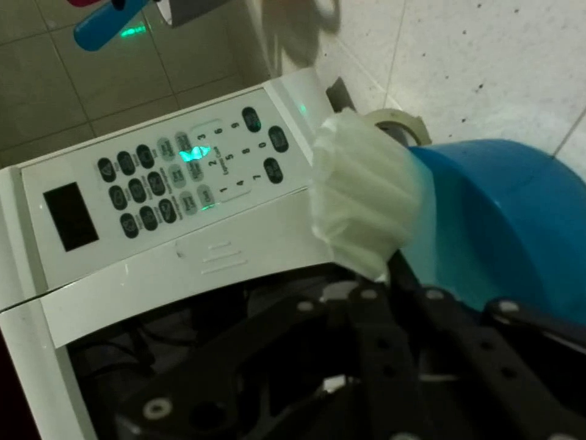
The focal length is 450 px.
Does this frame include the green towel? No.
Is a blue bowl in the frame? Yes.
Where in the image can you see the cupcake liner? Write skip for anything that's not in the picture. (365, 192)
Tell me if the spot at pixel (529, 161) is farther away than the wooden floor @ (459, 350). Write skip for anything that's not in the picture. skip
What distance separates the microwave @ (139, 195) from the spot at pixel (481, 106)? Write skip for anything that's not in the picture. Straight line: 197 mm.
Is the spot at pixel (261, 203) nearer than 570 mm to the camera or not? Yes.
